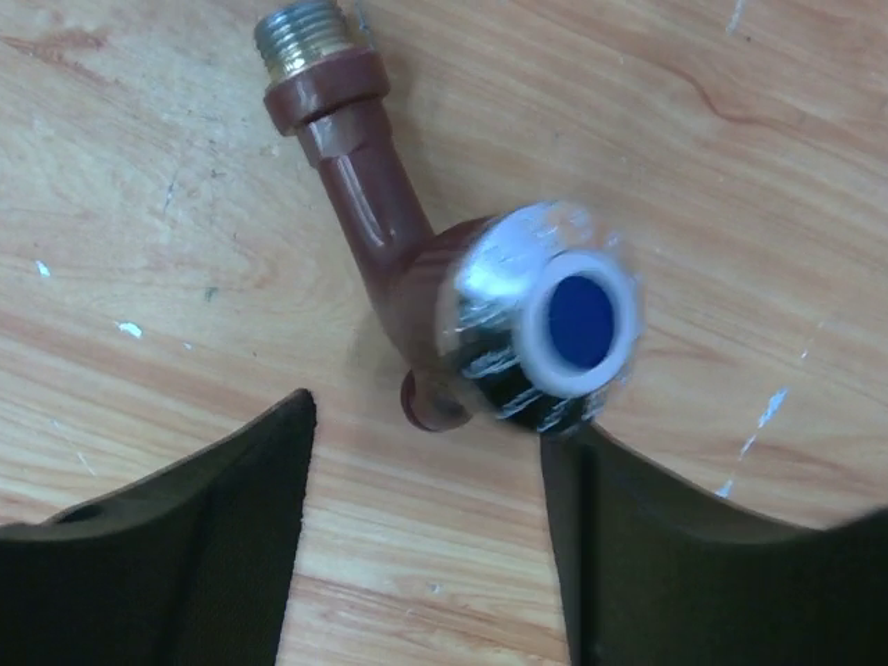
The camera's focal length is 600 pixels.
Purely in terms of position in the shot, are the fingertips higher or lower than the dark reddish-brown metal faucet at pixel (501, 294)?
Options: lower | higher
lower
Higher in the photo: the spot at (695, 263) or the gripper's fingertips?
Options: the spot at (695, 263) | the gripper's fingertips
the spot at (695, 263)
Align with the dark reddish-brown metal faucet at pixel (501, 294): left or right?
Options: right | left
right
